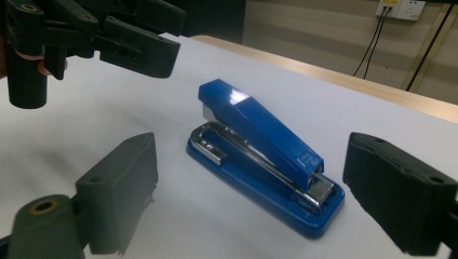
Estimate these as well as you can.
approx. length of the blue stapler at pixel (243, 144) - 127 mm
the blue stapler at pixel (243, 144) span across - 59 mm
